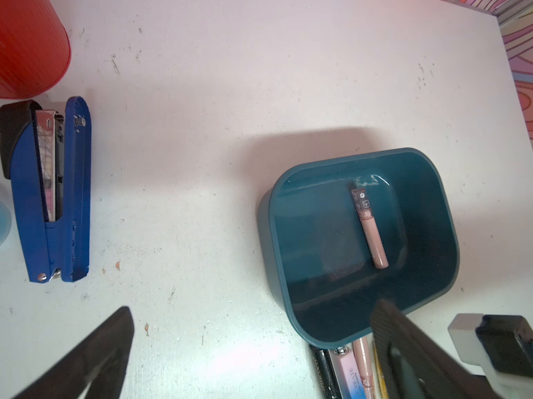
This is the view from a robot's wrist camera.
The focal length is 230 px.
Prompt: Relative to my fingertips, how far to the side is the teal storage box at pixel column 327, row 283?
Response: Looks like 4.1 in right.

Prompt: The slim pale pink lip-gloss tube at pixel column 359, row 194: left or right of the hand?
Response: Right!

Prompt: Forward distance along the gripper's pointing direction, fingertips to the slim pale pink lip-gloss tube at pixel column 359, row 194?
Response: About 8.5 in.

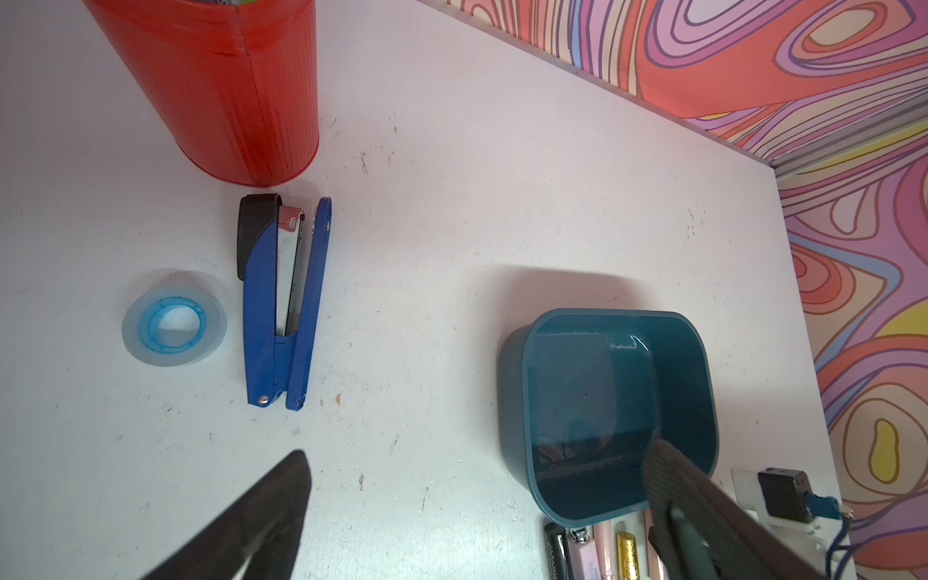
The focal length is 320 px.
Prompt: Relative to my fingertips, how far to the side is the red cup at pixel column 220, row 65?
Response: Looks like 4.7 in left.

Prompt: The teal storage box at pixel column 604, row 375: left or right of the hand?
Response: Right!

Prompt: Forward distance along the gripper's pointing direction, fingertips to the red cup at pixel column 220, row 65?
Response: About 4.9 in.

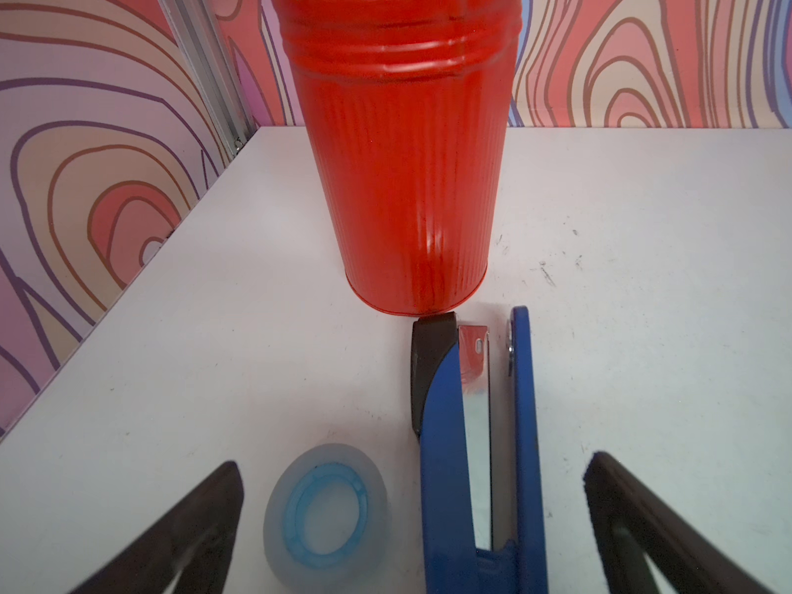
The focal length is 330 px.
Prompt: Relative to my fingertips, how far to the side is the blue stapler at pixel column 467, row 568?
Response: Looks like 0.9 in right.

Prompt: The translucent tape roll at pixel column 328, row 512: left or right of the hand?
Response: Left!

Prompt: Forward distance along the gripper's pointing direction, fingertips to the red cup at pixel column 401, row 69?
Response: About 2.9 in.

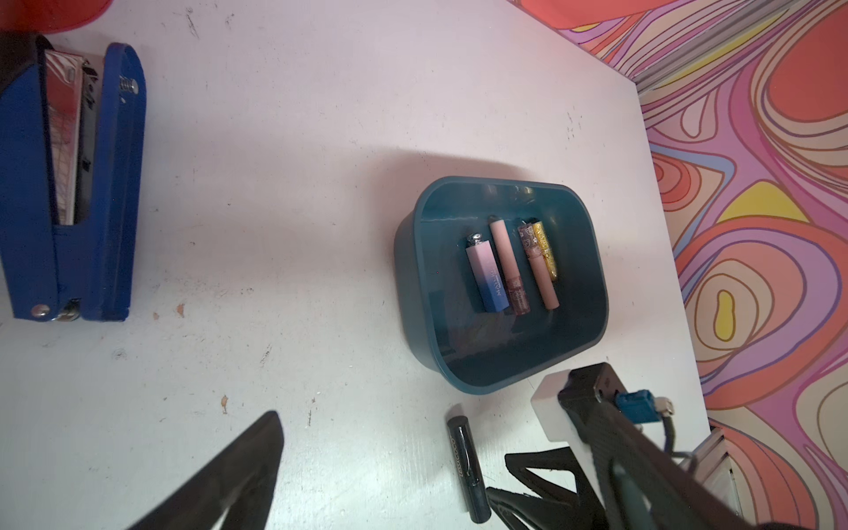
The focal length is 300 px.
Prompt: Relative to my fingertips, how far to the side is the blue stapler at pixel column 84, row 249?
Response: Looks like 6.9 in left.

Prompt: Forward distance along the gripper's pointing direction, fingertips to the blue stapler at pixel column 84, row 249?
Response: About 3.0 in.

